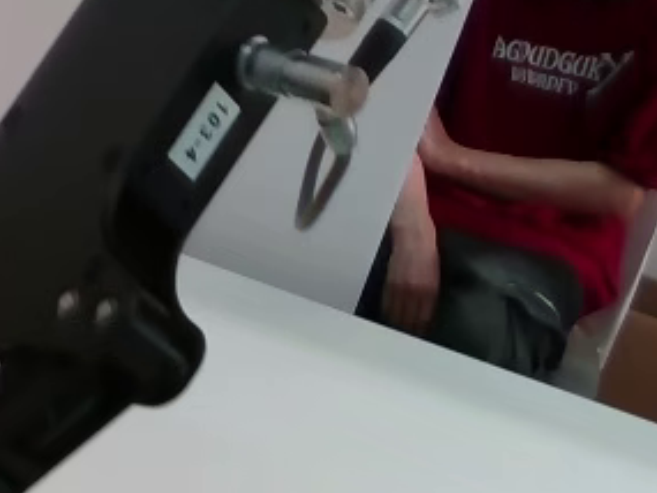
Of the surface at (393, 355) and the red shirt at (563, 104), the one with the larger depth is the red shirt at (563, 104).
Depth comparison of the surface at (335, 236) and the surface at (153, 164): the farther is the surface at (335, 236).
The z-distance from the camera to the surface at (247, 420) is 57.8 cm.
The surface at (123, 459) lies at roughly 50.0 cm from the camera.
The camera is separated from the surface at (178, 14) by 26.4 cm.
